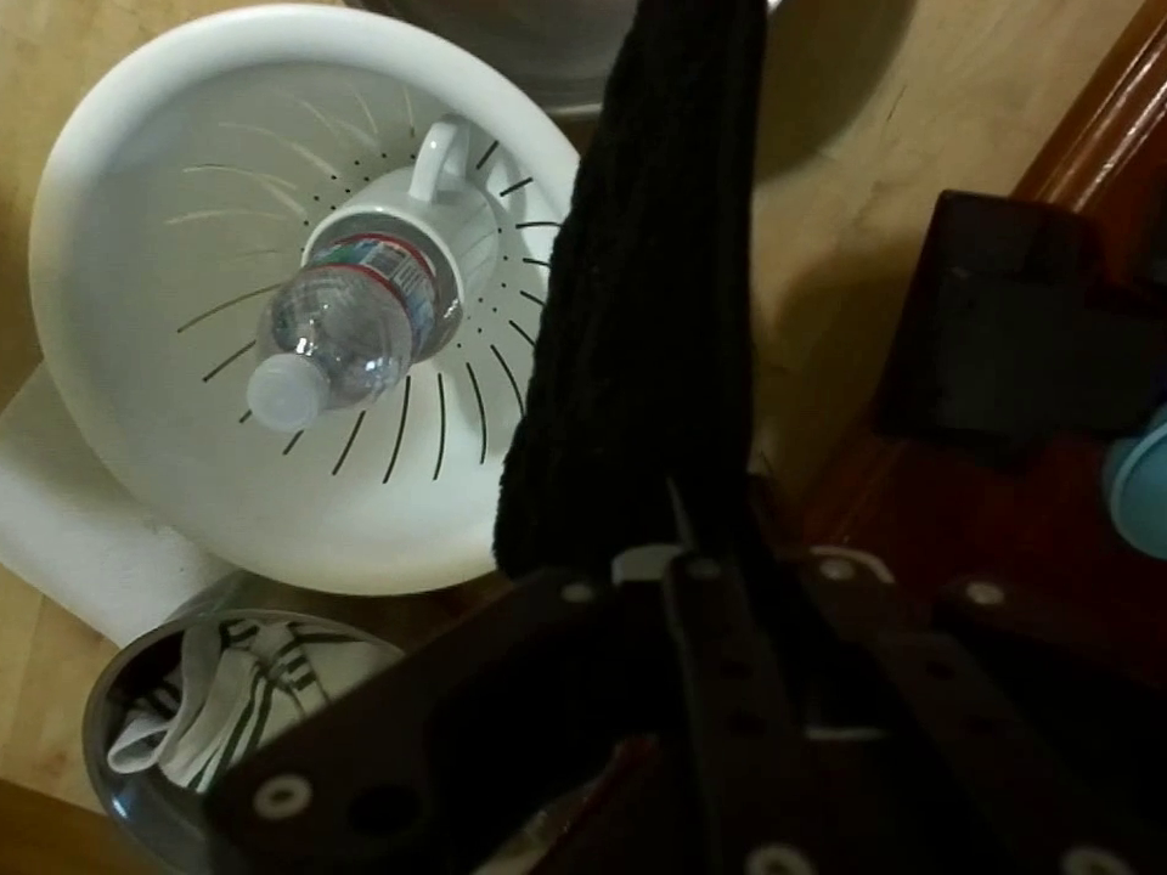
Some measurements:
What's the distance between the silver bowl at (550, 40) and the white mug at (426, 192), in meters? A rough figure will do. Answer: 0.11 m.
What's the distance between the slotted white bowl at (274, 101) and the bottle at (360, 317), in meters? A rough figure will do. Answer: 0.13 m.
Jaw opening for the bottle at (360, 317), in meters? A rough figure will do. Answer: 0.06 m.
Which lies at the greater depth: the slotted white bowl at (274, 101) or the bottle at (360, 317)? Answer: The slotted white bowl.
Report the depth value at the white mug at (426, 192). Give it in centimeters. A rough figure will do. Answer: 42 cm.
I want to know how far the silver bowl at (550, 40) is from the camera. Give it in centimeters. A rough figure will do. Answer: 45 cm.
